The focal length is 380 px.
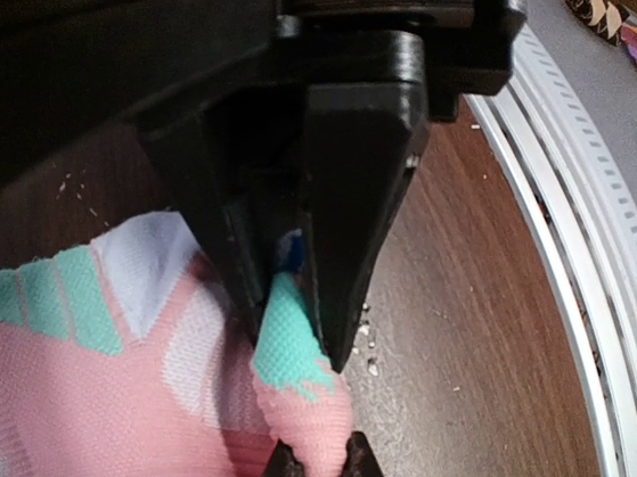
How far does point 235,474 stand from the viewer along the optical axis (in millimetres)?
99

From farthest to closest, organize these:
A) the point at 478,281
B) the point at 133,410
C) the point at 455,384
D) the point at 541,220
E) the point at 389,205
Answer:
1. the point at 541,220
2. the point at 478,281
3. the point at 455,384
4. the point at 133,410
5. the point at 389,205

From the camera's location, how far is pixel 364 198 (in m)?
0.072

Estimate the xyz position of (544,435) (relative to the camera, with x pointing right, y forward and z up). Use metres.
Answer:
(0.100, 0.135, -0.087)

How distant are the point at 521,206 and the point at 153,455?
7.63 inches

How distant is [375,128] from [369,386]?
0.311 ft

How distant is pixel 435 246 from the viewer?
155mm

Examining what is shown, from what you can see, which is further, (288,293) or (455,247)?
(455,247)

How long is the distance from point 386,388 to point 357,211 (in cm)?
8.1

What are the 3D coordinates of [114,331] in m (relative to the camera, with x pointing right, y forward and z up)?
(-0.063, 0.105, -0.029)

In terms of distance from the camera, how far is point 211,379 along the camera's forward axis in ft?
0.355

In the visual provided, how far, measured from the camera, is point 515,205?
0.179m

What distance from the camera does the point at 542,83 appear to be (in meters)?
0.232

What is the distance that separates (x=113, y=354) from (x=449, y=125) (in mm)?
183

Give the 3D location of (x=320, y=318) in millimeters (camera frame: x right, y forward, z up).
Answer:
(1, 93, -20)

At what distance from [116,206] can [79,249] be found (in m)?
0.022

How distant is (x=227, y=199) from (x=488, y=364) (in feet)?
0.399

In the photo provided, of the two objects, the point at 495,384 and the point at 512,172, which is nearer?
the point at 495,384

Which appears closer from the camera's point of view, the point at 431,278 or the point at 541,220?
the point at 431,278

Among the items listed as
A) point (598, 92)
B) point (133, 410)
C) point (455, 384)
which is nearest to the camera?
point (133, 410)

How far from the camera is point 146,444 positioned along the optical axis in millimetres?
95

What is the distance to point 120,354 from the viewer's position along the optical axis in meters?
0.103

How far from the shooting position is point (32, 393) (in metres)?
0.089
